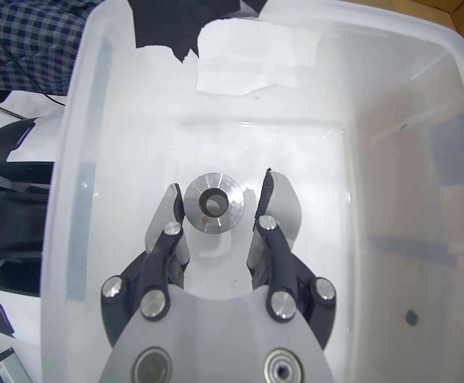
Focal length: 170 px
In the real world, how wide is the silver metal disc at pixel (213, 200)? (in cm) 3.6cm wide.
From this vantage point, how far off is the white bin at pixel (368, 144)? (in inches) Roughly 5.6in from the viewpoint.
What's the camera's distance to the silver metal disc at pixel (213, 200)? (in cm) Roughly 10.9cm from the viewpoint.
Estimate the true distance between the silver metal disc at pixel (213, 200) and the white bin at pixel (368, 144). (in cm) Approximately 14.3cm.
